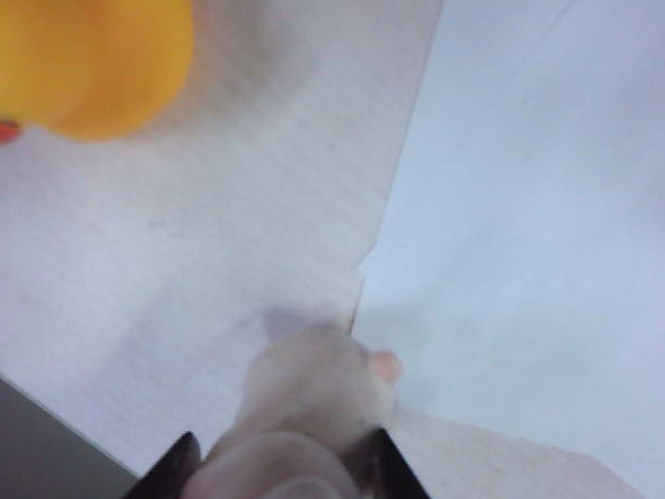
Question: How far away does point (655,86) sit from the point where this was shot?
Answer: ~12 cm

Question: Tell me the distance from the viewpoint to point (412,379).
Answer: ~13 cm

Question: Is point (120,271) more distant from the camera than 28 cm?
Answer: no

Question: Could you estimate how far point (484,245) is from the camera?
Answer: ~12 cm

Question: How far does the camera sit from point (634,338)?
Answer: ~13 cm

